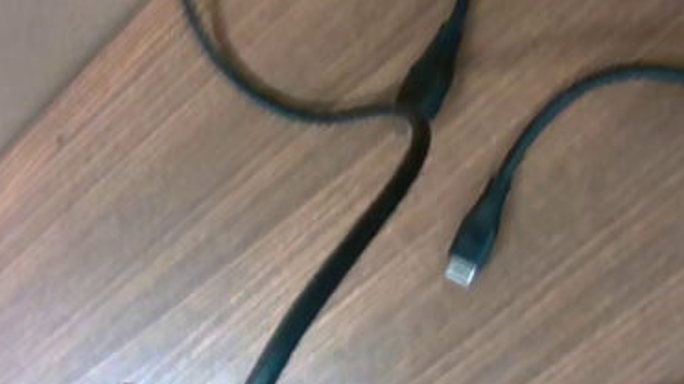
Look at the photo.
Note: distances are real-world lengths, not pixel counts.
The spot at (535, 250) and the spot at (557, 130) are 2.0 inches apart.
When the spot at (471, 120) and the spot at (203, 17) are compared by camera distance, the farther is the spot at (203, 17).
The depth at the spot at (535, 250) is 9.3 inches.
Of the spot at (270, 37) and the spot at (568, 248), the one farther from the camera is the spot at (270, 37).
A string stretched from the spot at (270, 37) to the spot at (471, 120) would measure 4.0 inches.
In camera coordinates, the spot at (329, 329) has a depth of 10.3 inches.
